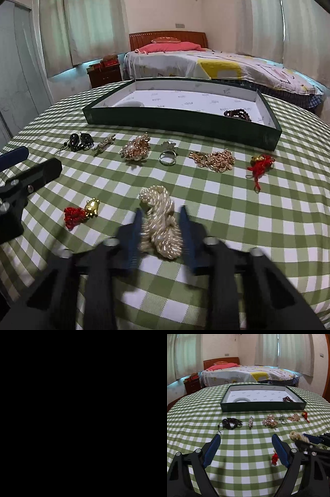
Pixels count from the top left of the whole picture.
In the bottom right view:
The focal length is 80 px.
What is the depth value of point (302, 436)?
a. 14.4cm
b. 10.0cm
a
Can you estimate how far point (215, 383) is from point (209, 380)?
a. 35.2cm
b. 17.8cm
a
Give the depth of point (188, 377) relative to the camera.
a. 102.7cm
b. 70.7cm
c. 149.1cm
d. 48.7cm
c
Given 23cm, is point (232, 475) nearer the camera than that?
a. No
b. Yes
b
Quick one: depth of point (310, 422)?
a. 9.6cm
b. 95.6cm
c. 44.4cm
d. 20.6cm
d
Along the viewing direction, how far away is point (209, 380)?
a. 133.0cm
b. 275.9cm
a
